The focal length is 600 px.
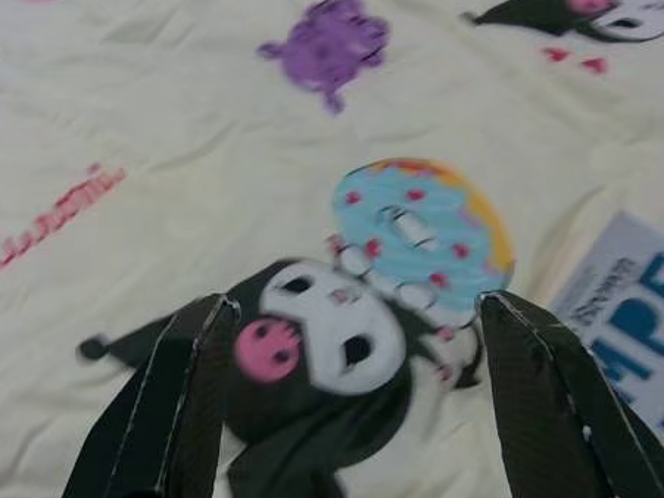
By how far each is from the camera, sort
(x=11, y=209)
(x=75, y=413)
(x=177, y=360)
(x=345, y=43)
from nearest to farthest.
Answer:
(x=177, y=360)
(x=75, y=413)
(x=11, y=209)
(x=345, y=43)

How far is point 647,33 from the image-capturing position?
53.3 cm

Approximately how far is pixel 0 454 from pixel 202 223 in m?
0.192

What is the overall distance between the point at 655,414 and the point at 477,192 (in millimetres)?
186

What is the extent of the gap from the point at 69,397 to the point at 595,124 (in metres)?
0.431

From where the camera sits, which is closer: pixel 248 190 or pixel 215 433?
pixel 215 433

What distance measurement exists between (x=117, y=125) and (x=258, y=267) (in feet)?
0.595

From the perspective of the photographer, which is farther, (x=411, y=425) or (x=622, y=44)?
(x=622, y=44)

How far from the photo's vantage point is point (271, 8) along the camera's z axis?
21.40 inches

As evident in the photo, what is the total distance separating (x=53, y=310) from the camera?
1.291 feet

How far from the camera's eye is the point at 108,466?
2.67 inches

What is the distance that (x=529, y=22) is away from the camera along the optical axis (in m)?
0.543

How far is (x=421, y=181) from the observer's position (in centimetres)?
45.7

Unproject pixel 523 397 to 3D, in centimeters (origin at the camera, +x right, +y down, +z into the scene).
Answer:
(2.9, 2.2, 9.2)

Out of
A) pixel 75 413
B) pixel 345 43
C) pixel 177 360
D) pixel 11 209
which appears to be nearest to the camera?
pixel 177 360

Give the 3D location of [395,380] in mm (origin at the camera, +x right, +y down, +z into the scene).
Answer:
(39, 82, 377)

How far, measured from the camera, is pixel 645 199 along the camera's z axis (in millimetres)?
441

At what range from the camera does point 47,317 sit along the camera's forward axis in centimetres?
39.1

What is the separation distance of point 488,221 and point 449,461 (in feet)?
0.558

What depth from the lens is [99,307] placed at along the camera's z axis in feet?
1.295

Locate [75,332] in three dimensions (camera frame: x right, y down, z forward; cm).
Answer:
(-16.5, 5.4, 38.4)

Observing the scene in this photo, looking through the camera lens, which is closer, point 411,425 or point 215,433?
point 215,433

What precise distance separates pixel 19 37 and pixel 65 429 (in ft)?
1.171
